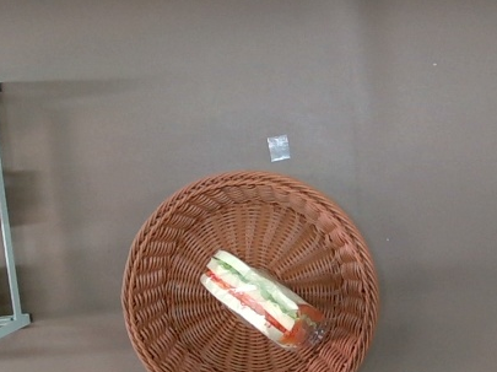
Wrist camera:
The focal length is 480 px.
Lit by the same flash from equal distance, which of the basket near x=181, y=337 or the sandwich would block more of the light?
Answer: the basket
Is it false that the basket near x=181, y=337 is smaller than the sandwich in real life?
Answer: yes
